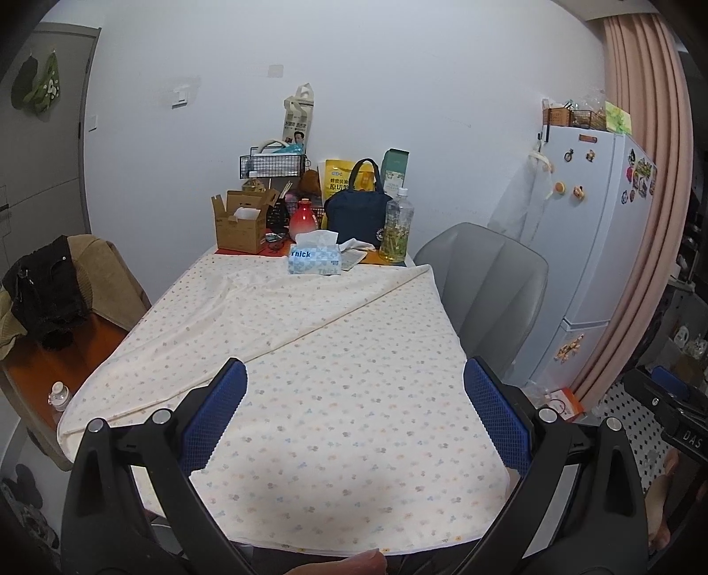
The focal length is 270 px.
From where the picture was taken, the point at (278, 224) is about 1.030 metres away.
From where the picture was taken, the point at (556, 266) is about 0.999 metres away.
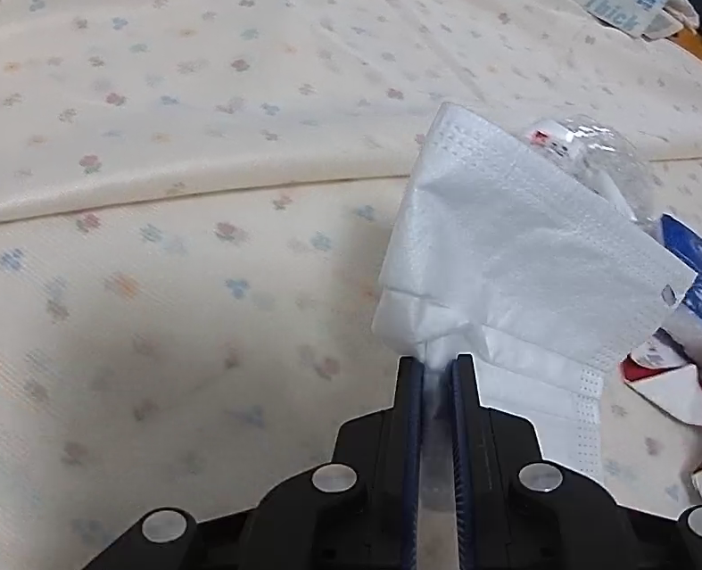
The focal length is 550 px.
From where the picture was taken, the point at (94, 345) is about 0.145 metres away.
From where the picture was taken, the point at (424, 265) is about 0.120 metres away.
